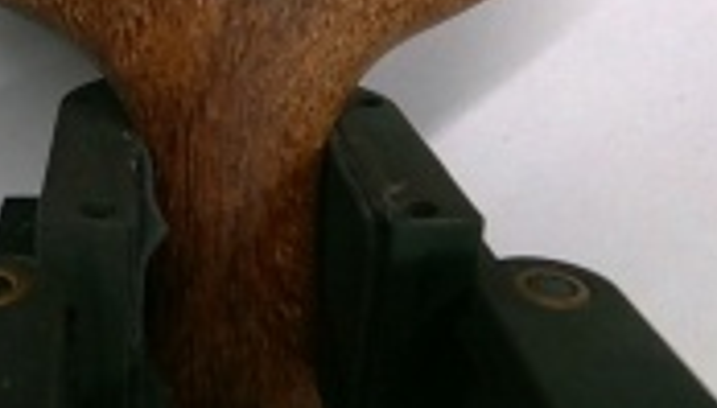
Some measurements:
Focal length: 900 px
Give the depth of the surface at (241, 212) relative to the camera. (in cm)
About 7.6 centimeters.
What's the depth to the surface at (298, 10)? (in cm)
About 7.2 centimeters.
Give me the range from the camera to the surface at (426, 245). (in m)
About 0.072 meters.
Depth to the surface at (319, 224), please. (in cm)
About 8.1 centimeters.
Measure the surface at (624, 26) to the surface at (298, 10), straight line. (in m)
About 0.073 meters.
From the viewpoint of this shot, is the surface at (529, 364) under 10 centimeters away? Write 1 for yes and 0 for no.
1
